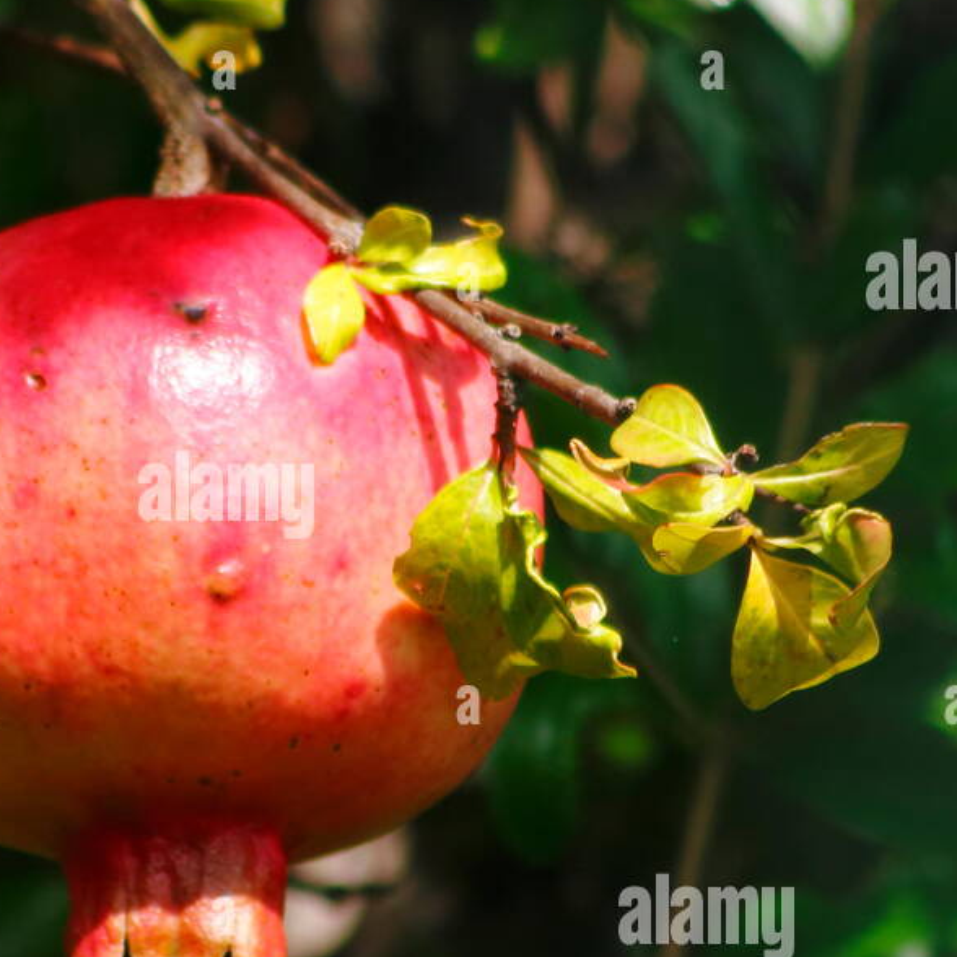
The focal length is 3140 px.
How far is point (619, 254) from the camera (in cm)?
58.3
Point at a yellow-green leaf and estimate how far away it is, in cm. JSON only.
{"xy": [500, 589], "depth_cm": 35.7}
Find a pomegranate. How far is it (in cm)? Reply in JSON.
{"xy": [144, 581], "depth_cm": 36.0}
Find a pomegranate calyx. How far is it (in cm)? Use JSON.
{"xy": [176, 935], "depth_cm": 38.2}
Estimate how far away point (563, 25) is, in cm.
51.8
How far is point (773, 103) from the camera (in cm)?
52.9
